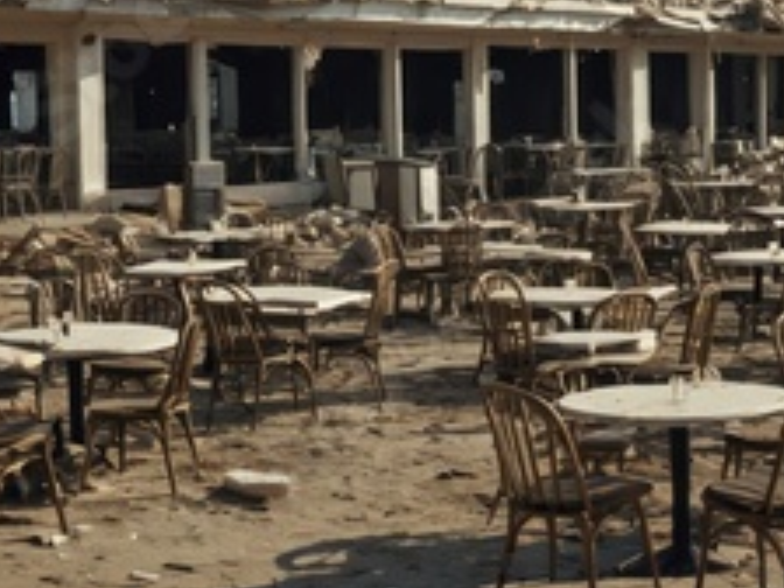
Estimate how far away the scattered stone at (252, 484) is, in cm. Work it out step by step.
Edge pixels: (220, 481), (291, 488)
Actual size: about 33.5 cm
Size in the image = sqrt((291 - 220)^2 + (488 - 481)^2) = 71 px
Focal length: about 1500 px
Distance = focal length * actual size / size in the image = 1500 * 33.5 / 71 = 707.7 cm
